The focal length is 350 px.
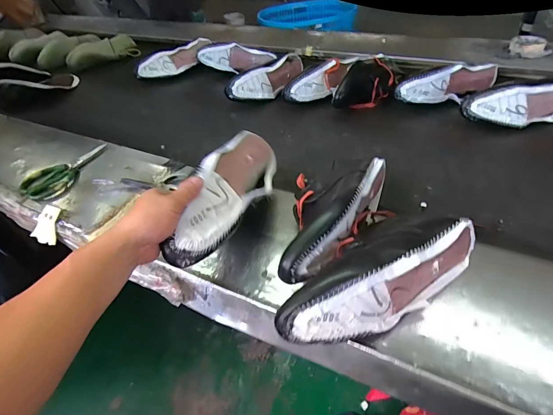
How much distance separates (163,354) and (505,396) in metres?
0.990

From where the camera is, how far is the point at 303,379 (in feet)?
3.298

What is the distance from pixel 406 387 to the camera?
38.8 cm

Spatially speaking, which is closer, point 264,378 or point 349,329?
point 349,329

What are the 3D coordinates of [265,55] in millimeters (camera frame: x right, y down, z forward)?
(-33, -459, 1047)

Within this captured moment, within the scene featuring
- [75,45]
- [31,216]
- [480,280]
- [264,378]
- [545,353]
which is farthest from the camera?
[75,45]

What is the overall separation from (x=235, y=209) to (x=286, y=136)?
0.394 meters

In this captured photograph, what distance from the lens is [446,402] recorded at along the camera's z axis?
37.4 cm

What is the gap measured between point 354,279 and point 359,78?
602mm

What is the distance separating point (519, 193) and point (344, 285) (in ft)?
1.472

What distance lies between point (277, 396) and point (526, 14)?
137.4 centimetres

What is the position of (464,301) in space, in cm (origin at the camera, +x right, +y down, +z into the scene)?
(23.9, 11.9, 43.7)

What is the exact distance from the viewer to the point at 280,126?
0.869m

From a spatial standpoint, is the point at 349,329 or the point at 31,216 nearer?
the point at 349,329

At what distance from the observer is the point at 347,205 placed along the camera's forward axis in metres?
0.449

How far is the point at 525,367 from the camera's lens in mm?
372

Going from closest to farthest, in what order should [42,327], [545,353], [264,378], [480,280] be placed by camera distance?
1. [42,327]
2. [545,353]
3. [480,280]
4. [264,378]

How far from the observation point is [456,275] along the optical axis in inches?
17.87

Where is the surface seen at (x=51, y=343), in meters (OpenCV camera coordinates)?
(-0.208, 0.126, 0.325)

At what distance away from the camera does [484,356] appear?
38.8cm

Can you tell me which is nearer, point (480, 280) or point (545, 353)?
point (545, 353)

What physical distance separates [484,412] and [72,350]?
425 millimetres

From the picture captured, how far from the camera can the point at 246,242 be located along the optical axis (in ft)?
1.854
